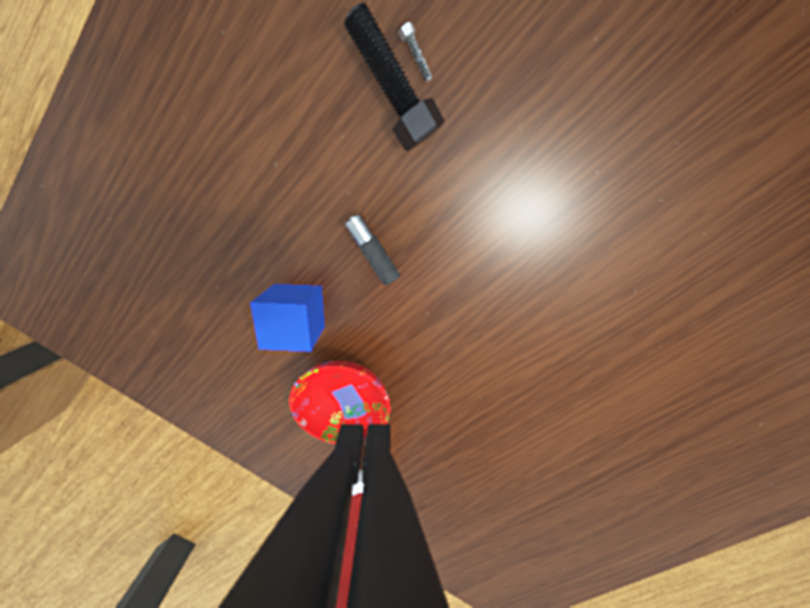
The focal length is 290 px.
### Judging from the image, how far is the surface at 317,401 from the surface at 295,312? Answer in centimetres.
13

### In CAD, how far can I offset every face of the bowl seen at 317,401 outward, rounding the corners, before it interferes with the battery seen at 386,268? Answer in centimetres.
8

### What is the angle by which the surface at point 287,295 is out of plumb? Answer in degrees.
0

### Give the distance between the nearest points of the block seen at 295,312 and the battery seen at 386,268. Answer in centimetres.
6

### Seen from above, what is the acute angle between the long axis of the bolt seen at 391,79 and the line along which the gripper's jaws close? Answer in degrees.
54

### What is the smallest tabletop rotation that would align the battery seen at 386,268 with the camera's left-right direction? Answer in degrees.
59

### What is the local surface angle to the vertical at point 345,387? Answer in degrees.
90

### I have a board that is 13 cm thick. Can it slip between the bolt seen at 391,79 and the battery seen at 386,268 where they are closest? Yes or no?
No.

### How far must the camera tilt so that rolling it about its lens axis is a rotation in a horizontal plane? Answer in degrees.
23

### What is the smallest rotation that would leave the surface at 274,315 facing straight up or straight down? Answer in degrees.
0

